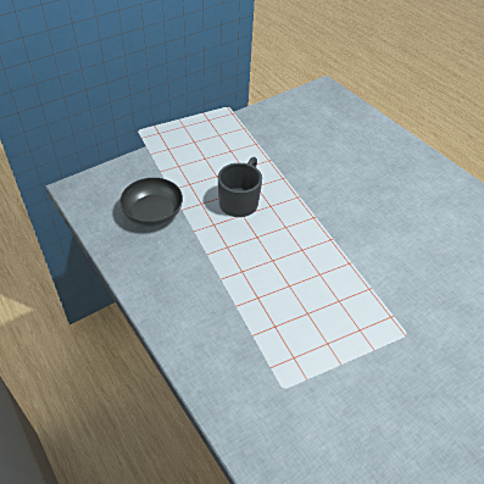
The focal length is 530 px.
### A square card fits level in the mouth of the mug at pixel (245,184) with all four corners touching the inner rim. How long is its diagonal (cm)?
~6.5 cm

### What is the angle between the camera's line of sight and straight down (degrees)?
~41°

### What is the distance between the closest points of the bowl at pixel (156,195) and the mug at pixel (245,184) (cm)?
~6.0 cm

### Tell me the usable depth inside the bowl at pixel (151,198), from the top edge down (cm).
~2.5 cm

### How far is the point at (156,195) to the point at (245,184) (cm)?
~15.6 cm

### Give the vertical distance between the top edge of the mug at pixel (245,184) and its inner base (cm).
~5.3 cm

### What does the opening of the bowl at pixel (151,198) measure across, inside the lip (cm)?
~10.1 cm

